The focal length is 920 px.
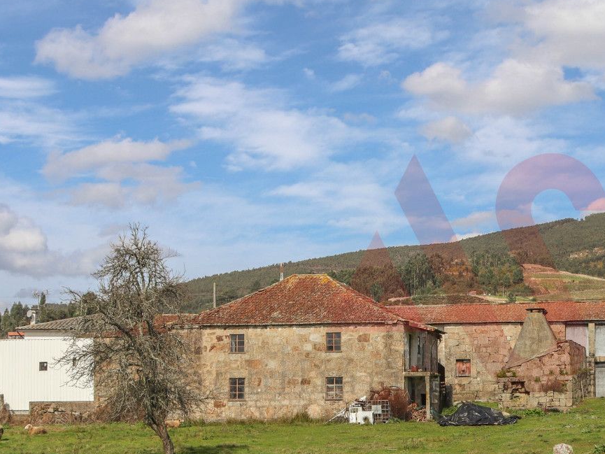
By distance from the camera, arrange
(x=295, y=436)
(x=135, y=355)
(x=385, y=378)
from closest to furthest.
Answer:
(x=135, y=355), (x=295, y=436), (x=385, y=378)

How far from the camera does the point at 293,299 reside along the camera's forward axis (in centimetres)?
4478

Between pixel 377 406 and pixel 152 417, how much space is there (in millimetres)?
15723

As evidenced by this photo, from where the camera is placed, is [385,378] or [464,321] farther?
[464,321]

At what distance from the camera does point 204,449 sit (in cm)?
2880

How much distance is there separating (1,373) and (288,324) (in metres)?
15.8

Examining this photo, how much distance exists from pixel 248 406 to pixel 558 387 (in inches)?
581

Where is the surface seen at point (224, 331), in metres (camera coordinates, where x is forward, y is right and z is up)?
(44.23, -3.72, -5.04)

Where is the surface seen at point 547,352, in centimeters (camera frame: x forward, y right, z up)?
(4532, 1242, -639)

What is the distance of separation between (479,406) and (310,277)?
12339 mm

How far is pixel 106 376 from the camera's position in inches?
1069

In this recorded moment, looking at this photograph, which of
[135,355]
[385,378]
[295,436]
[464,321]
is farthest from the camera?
[464,321]

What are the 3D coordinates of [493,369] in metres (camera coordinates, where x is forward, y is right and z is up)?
(55.46, 11.77, -8.79)

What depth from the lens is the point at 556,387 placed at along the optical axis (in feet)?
140

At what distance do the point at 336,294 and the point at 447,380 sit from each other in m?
14.8

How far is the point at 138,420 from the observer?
4470 centimetres

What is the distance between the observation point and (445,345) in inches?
2242

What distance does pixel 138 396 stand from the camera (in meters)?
26.2

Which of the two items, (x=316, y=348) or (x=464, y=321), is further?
(x=464, y=321)

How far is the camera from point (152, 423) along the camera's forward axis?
2600 cm

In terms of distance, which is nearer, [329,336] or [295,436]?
[295,436]

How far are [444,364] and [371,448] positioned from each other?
31.0 m

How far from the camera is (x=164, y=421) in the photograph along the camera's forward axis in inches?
1050
